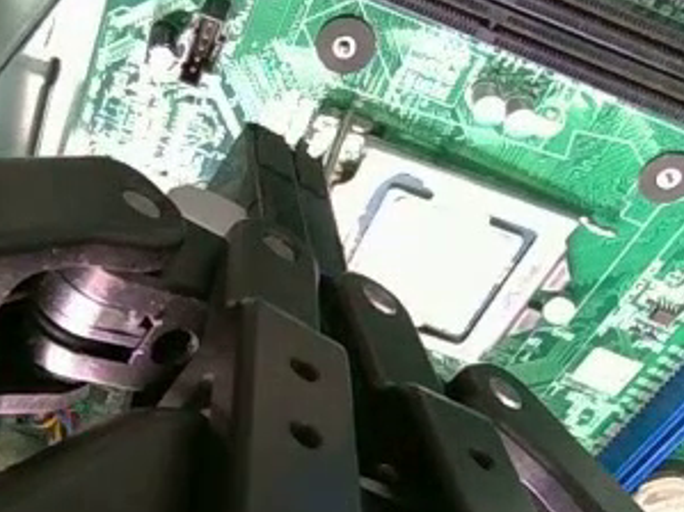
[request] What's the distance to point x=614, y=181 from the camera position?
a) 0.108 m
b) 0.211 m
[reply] b) 0.211 m
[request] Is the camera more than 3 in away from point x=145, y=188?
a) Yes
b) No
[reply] a) Yes
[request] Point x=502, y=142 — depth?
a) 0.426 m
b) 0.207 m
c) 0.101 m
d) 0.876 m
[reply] b) 0.207 m
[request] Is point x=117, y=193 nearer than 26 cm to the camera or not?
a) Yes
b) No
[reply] a) Yes
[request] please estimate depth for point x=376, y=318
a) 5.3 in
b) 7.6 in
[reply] a) 5.3 in
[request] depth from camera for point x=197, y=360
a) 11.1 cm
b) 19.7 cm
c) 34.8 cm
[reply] a) 11.1 cm
